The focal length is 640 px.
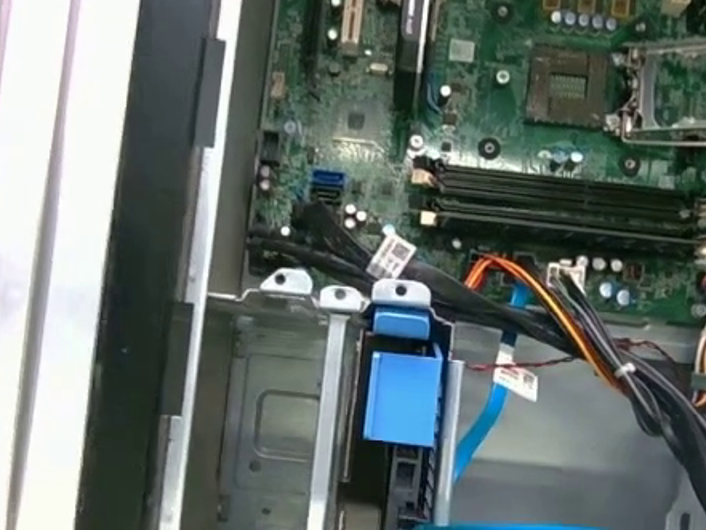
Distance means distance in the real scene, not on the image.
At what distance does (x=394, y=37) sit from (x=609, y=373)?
204 mm

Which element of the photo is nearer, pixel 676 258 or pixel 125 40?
pixel 676 258

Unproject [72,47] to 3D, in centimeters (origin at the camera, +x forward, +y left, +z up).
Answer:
(37.4, 15.8, 12.2)

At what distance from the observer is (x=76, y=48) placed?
1.227 feet

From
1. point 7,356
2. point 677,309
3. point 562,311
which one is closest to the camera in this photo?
point 562,311

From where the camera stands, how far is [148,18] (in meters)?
0.184

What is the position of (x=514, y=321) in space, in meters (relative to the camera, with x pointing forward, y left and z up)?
(0.270, -0.070, -0.024)

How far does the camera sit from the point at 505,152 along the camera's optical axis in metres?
0.338

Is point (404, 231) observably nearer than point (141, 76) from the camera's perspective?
No

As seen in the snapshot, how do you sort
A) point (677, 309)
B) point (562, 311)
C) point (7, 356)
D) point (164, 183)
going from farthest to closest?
point (7, 356) > point (677, 309) > point (562, 311) > point (164, 183)

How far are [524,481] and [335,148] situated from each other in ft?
0.671

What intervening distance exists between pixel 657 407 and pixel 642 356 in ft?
0.248

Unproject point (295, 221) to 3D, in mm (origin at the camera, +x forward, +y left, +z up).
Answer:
(304, 27, 20)

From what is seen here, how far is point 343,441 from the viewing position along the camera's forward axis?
18.9cm

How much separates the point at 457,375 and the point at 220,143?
9.9cm

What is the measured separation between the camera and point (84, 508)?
0.548ft

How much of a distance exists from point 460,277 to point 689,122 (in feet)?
0.459

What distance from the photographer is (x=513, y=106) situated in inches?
13.42

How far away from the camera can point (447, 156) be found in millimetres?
338

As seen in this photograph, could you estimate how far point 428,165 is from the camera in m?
0.324

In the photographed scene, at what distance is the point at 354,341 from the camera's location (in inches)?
7.69

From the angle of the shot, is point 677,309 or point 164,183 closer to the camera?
point 164,183

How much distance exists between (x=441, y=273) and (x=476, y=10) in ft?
0.548
